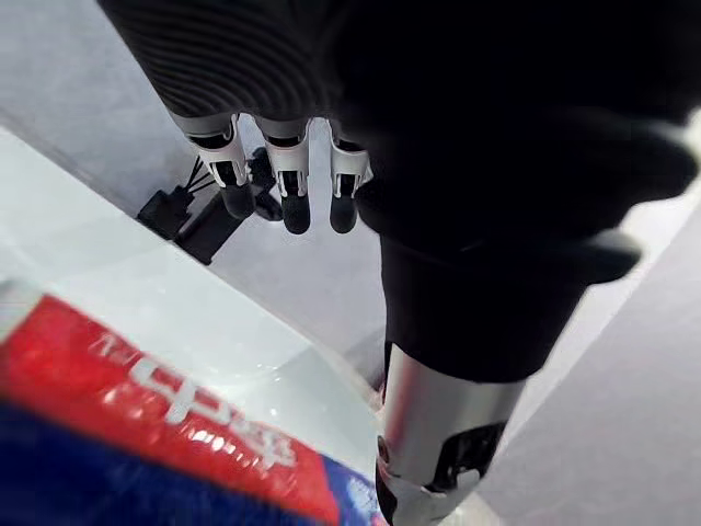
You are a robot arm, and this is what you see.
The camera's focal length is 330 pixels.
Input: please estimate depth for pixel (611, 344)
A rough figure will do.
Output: It's 77 cm away.
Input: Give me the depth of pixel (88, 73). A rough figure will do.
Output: Approximately 35 cm.
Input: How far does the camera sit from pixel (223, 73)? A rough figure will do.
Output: Depth: 6 cm.
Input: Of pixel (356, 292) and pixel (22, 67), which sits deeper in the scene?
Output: Pixel (356, 292) is the more distant one.
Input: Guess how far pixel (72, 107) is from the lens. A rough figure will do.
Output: 36 cm, roughly.
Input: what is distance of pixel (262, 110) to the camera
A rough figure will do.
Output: About 7 cm from the camera.
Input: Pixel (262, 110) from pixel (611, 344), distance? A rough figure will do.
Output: About 95 cm.
